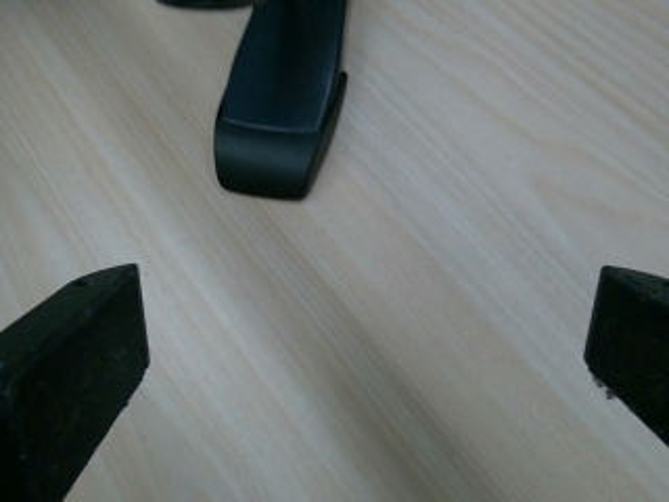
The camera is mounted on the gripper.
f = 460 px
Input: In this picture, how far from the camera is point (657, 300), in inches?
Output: 2.9
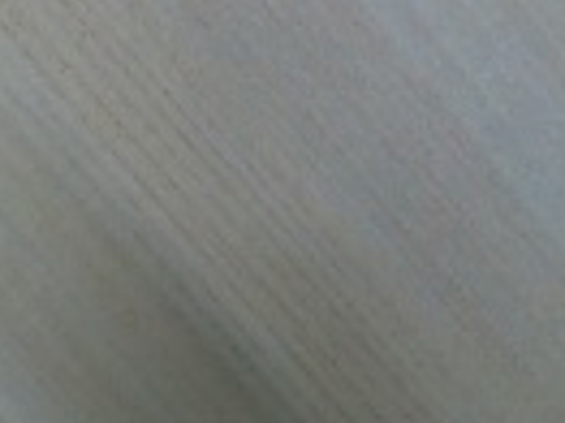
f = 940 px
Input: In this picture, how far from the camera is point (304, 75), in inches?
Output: 5.7
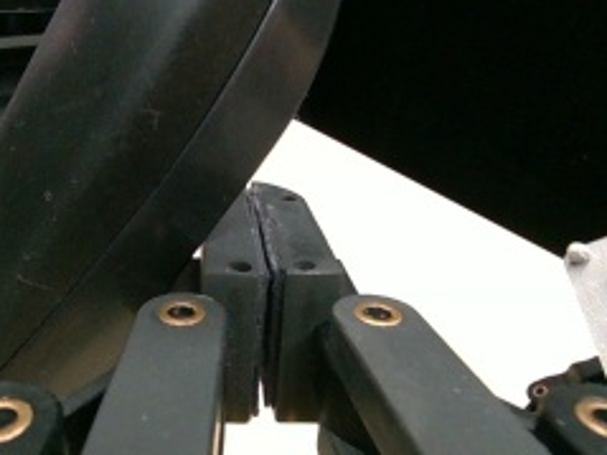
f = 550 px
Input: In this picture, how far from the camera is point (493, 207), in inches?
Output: 43.3
